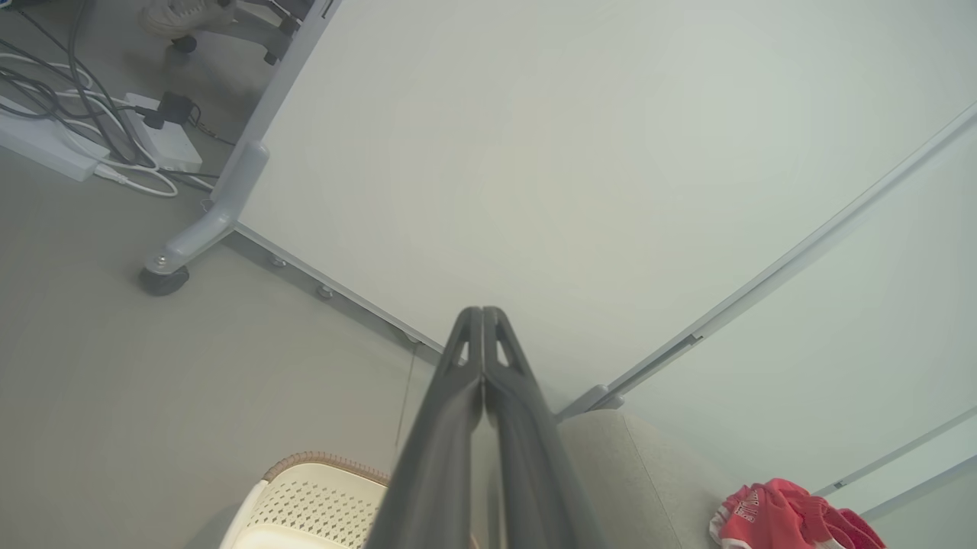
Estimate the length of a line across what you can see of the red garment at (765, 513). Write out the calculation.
Physical size ≈ 18.4 cm
Endpoints: (716, 513), (856, 513)
Size in the image = 856 - 716 = 140 px
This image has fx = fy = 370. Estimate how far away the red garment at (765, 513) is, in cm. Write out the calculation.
Depth = focal length · physical size / size in the image = 370 · 18.4 / 140 = 48.6 cm
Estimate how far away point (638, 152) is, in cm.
67.7
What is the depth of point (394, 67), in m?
0.583
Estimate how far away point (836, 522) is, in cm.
46.1
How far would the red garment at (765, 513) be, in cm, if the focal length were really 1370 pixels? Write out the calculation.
Depth = focal length · physical size / size in the image = 1370 · 18.4 / 140 = 180.1 cm
